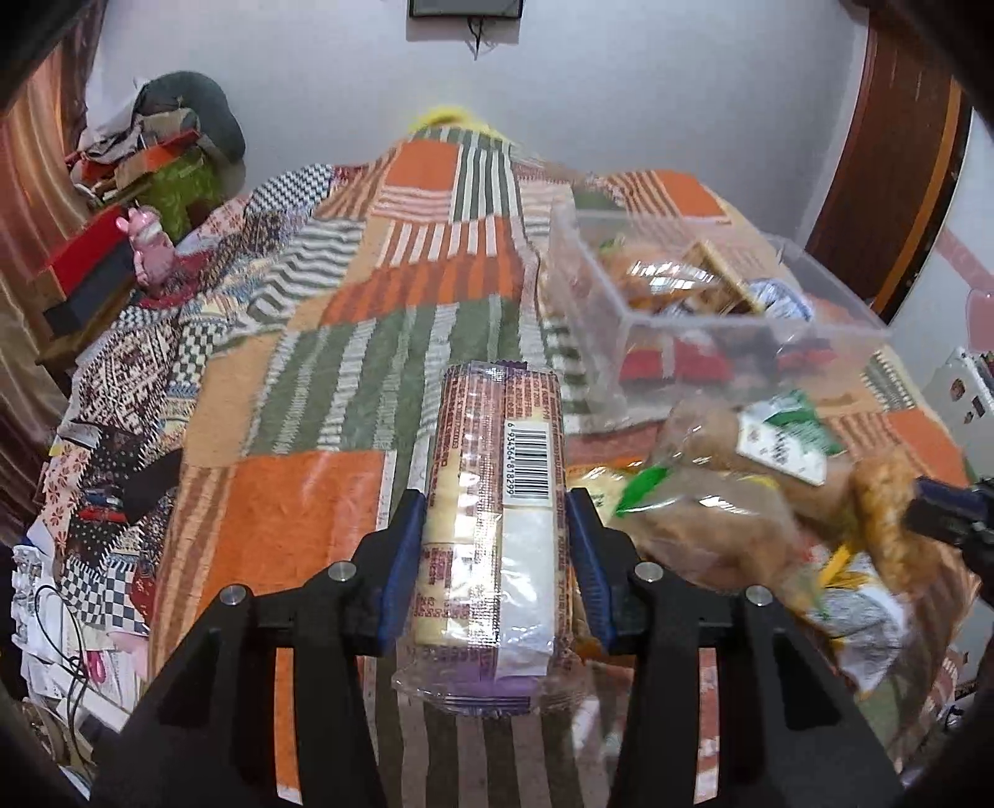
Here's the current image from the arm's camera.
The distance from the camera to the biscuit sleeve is 10.9 cm.
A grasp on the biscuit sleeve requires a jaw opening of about 3.9 cm.
